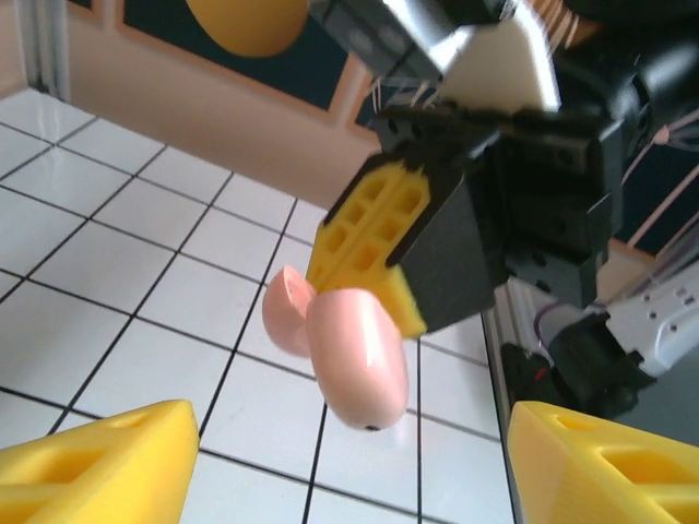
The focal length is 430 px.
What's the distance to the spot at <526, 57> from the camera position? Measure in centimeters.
Around 13.7 centimeters.
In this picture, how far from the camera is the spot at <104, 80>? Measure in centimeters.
Around 64.6 centimeters.
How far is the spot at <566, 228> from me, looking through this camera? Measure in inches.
Around 5.7 inches.
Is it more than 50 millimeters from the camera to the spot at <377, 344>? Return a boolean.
True
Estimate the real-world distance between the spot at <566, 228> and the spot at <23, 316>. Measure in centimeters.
Around 41.9 centimeters.
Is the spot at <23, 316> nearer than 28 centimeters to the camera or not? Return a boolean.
False
